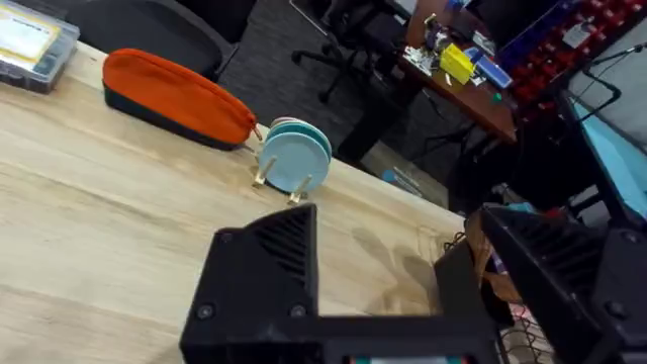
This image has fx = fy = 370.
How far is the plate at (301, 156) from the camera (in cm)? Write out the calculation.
True span: about 11.2 cm
Edges: (264, 147), (325, 178)
Span in pixels = sqrt((325 - 264)^2 + (178 - 147)^2) = 68 px
Depth = focal length * true span / span in pixels = 370 * 11.2 / 68 = 60.9 cm
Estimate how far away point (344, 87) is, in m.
2.723
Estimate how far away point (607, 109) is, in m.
2.372
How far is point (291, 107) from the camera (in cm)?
226.7
